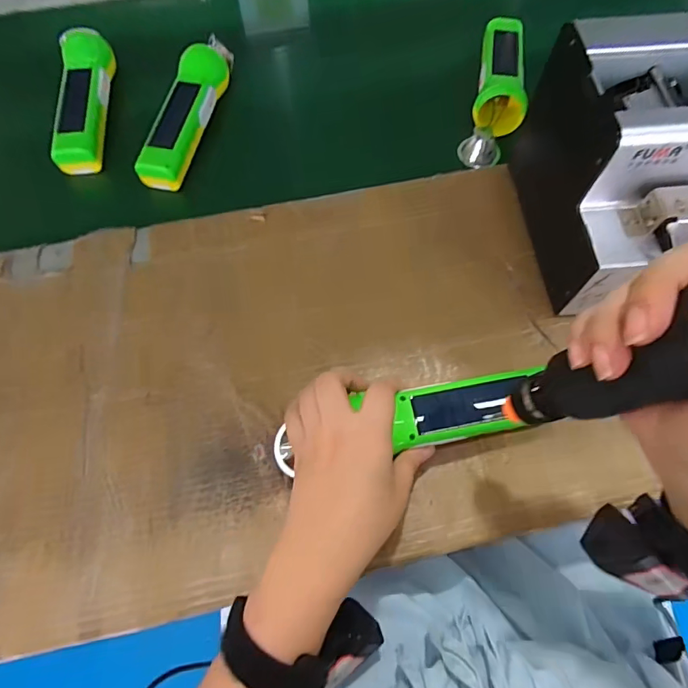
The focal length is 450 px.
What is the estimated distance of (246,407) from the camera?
366 mm

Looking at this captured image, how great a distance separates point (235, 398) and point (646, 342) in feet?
0.949

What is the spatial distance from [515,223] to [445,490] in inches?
10.16

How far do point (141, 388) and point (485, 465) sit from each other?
28.3 cm

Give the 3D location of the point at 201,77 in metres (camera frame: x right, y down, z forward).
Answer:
(-0.153, -0.285, 0.483)

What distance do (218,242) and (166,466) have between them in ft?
0.691

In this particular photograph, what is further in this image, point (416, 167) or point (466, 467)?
point (416, 167)

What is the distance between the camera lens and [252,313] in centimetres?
40.5

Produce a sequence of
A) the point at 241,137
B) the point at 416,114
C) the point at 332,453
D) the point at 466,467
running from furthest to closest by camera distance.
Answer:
the point at 416,114 → the point at 241,137 → the point at 466,467 → the point at 332,453

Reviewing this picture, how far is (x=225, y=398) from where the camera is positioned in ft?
1.211

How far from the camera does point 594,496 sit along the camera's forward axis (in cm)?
33.3

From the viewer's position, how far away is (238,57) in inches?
32.16

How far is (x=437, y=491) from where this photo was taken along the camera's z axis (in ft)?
1.117

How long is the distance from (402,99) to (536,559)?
97.9 cm

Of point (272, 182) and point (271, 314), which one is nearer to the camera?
point (271, 314)

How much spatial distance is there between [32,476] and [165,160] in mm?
305

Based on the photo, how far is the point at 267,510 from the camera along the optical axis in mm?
336

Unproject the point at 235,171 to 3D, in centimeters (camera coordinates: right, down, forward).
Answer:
(-21.5, -34.0, 89.2)

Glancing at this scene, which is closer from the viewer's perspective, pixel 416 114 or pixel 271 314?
pixel 271 314

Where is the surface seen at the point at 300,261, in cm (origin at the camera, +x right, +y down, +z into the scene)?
(-4.1, -7.8, 42.4)

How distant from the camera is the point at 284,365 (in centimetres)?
38.4

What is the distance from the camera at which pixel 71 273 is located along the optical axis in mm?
421

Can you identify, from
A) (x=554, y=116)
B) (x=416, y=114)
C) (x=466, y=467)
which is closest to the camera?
(x=466, y=467)
